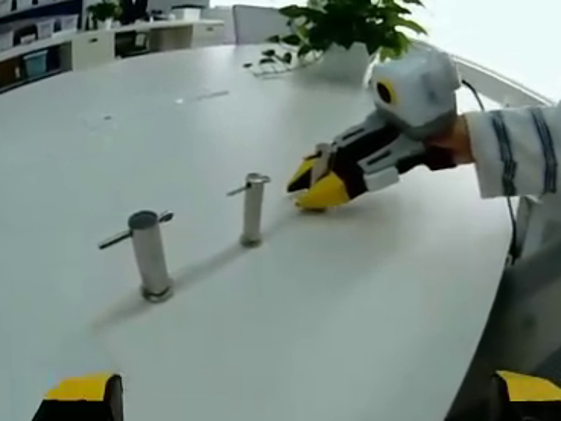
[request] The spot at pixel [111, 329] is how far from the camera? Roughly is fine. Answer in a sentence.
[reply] The camera sees the spot at pixel [111, 329] at a depth of 19 cm.
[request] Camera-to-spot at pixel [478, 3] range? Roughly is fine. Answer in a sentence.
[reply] Seen from the camera, the spot at pixel [478, 3] lies at a depth of 173 cm.
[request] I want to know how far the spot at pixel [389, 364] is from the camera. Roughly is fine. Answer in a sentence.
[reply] From the viewpoint of this photo, the spot at pixel [389, 364] is 20 cm away.
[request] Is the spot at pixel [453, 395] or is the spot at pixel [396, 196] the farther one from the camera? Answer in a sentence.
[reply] Measured from the camera, the farther of the spot at pixel [453, 395] and the spot at pixel [396, 196] is the spot at pixel [396, 196].
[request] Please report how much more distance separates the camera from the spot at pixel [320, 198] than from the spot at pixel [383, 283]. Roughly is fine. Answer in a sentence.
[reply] The spot at pixel [320, 198] is farther from the camera than the spot at pixel [383, 283] by 5 cm.
